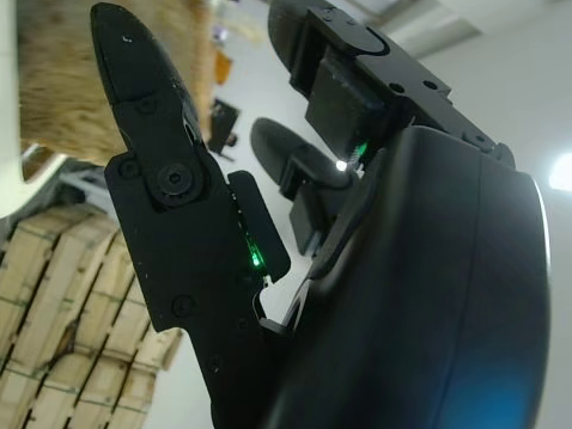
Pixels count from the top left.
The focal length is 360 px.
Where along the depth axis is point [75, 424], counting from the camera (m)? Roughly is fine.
Approx. 2.72 meters
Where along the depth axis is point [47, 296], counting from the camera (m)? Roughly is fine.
Approx. 2.66 meters
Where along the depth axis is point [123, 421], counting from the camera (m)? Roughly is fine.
Approx. 2.74 meters
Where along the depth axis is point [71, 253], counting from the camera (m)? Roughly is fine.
Approx. 2.64 meters
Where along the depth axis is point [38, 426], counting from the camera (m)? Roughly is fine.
Approx. 2.72 meters
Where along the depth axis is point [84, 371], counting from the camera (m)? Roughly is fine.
Approx. 2.77 meters
